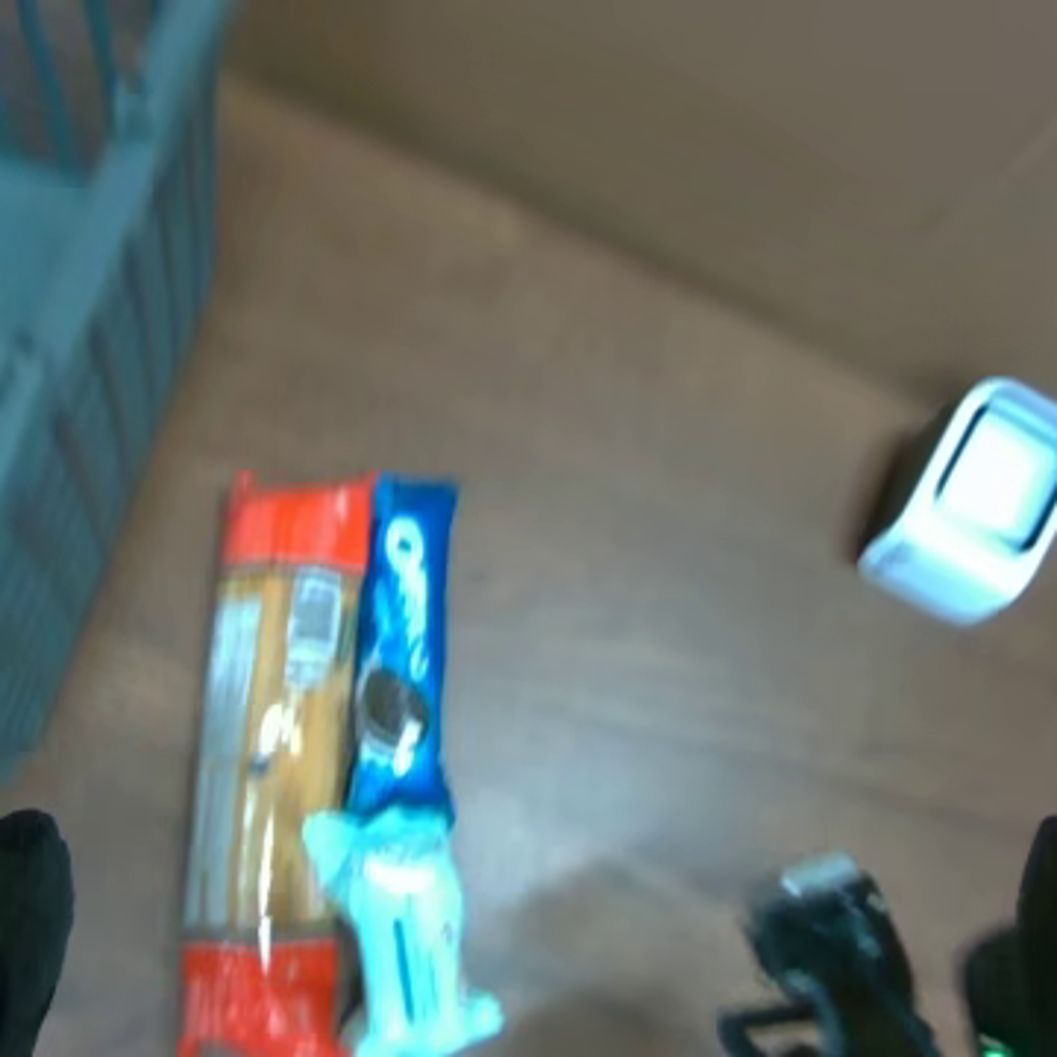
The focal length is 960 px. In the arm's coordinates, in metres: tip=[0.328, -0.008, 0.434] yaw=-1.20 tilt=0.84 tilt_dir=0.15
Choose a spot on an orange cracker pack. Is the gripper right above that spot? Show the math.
Orange cracker pack: pixel (298, 538)
Where the gripper would land: (323, 879)
Error right in the image: about -0.028 m
Error up in the image: about 0.170 m
Image right, in the arm's axes = (cos(yaw), sin(yaw)) = (cos(-1.20), sin(-1.20)) = (0.362, -0.932)
Image up, in the arm's axes = (-sin(yaw), cos(yaw)) = (0.932, 0.362)
Move = error right * image right + error up * image up = -0.028 * (0.362, -0.932) + 0.170 * (0.932, 0.362) = (0.148, 0.088) m
Target = tip + move = (0.328, -0.008) + (0.148, 0.088) = (0.476, 0.080) m
Length of the move = sqrt(0.148^2 + 0.088^2) = 0.172 m
Lined up (within 0.02 m)? 0.172 >= 0.02, so no
